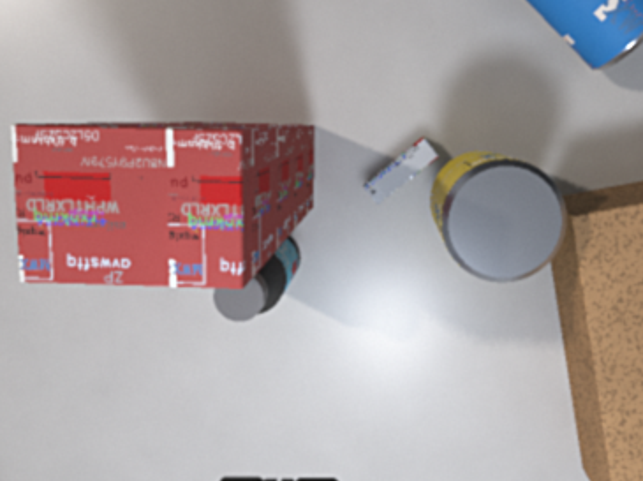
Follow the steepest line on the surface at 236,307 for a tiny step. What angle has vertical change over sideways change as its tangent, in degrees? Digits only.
0

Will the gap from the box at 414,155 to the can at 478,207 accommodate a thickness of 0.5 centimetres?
yes

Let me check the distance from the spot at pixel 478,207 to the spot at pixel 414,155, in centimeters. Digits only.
10.2

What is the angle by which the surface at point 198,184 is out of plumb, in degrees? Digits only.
90

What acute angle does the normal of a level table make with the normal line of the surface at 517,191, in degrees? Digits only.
0

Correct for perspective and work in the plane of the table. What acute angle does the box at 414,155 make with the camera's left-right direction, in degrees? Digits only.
40

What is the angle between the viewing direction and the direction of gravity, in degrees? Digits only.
12

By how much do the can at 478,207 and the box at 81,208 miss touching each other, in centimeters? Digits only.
8.7

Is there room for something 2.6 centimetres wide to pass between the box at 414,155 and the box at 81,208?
yes

